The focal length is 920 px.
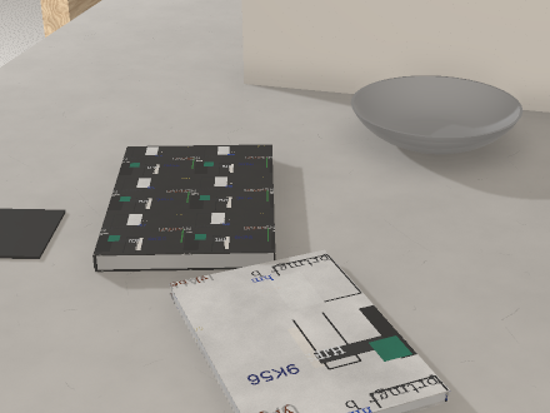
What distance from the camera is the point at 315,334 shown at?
657 mm

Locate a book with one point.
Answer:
[303,351]

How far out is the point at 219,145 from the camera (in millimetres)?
938

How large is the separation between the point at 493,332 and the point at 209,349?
0.683 ft

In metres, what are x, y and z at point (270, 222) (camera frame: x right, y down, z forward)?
(-0.004, 0.013, 0.793)

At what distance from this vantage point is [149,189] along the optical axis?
0.851 m

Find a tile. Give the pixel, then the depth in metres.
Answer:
[5,233], 0.808 metres

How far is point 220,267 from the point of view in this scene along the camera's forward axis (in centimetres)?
75.7

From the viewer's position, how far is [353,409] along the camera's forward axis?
58.5 cm

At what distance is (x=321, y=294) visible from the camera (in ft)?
2.306

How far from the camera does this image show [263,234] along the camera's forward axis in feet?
2.539

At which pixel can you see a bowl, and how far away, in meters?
(436, 113), 1.035 meters

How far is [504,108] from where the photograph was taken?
99.2cm

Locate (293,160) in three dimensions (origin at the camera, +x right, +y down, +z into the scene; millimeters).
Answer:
(19, -47, 943)

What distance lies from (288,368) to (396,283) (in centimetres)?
15.0

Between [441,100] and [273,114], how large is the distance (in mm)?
192

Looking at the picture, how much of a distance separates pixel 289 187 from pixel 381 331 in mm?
261

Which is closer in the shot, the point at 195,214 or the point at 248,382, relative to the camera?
the point at 248,382
